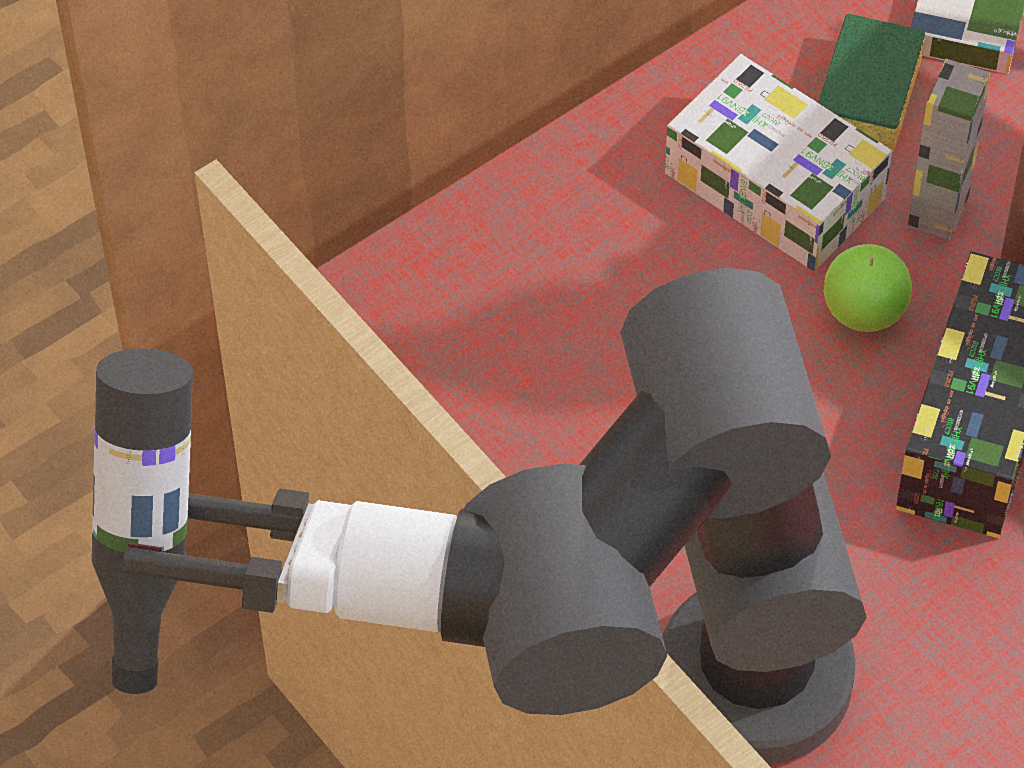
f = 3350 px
how much deeper in the frame is the box located at [972, 406] than the bottle located at [139, 496]
Give it in cm. Roughly is fine. Don't use digits.
Answer: Forty-two centimetres.
What's the distance from my viewpoint to the sponge located at [873, 76], in cm? Roughly is fine. Don't use digits.
Answer: Two hundred seventy-five centimetres.
What's the depth to the point at [683, 622], in cm? Roughly is fine. Don't use digits.
Answer: Two hundred forty-seven centimetres.
How far would I have to move to get from the box located at [972, 406] to the point at [982, 737] in a straight line, in cm? Roughly is fine. Don't use digits.
Answer: Twenty-five centimetres.
